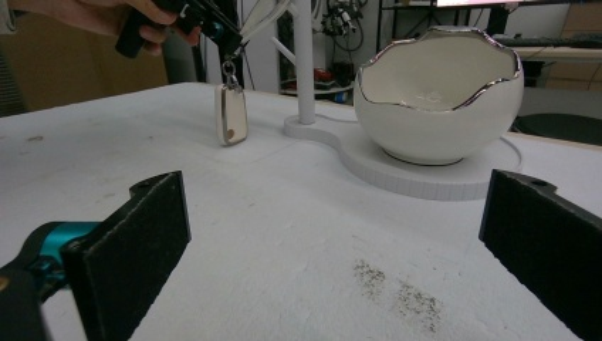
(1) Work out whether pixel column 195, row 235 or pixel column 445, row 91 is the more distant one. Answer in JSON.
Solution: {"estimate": "pixel column 445, row 91"}
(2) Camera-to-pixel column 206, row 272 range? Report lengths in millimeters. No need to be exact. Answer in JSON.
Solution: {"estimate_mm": 179}
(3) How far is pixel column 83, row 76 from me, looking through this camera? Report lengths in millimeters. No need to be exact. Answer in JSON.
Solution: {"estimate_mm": 1250}
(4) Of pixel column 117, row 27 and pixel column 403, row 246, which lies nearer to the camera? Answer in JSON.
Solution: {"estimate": "pixel column 403, row 246"}
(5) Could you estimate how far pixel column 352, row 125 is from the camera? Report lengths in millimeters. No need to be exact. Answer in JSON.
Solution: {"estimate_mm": 369}
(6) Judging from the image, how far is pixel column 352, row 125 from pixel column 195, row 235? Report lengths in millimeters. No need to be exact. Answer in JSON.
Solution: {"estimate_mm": 230}
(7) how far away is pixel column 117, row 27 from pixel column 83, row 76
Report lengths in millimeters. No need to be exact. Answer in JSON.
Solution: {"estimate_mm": 1173}
